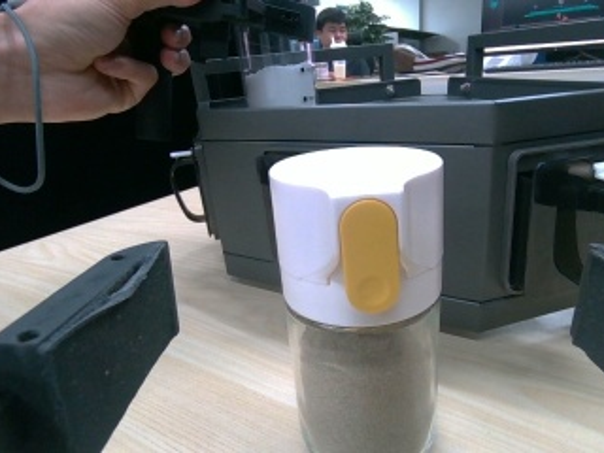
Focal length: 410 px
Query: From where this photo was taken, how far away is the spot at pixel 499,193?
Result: 19 cm
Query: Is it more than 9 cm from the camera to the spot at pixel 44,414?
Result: No
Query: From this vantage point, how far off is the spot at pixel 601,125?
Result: 19 cm
